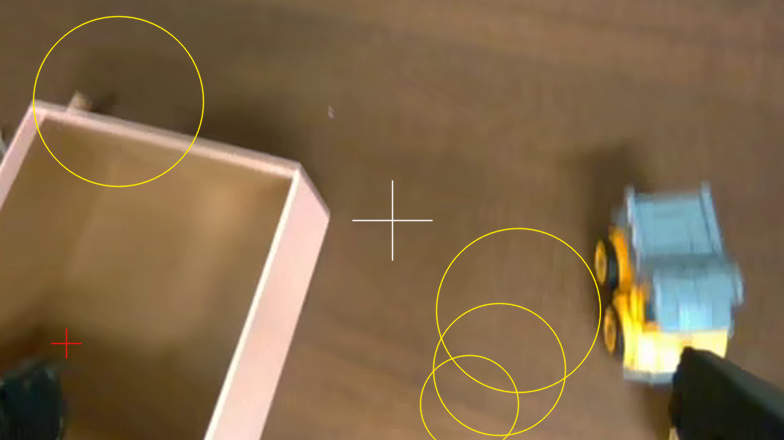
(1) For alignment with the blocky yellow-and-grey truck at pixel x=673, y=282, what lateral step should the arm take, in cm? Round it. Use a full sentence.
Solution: The horizontal offset in the image from the tool tip to the blocky yellow-and-grey truck at pixel x=673, y=282 is 17 cm to the right.
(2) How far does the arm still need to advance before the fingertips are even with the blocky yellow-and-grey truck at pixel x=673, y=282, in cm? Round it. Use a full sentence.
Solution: Along the tool axis, the blocky yellow-and-grey truck at pixel x=673, y=282 sits beyond the tool tip by 19 cm.
